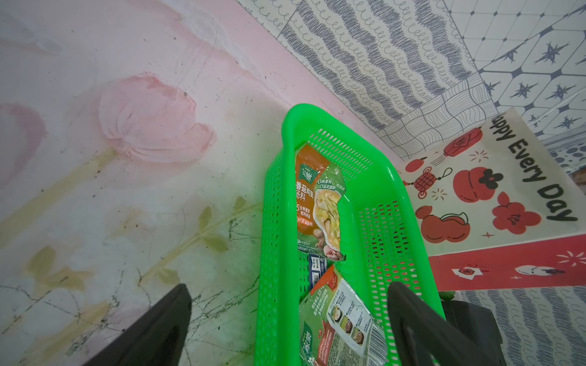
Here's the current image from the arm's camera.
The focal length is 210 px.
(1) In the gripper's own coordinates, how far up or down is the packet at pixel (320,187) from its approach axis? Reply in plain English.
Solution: Shift 2.9 inches down.
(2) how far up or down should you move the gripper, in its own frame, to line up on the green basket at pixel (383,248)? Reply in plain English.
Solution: Move the gripper 6.3 inches down.
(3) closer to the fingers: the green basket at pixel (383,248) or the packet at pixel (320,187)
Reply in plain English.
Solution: The packet is closer.
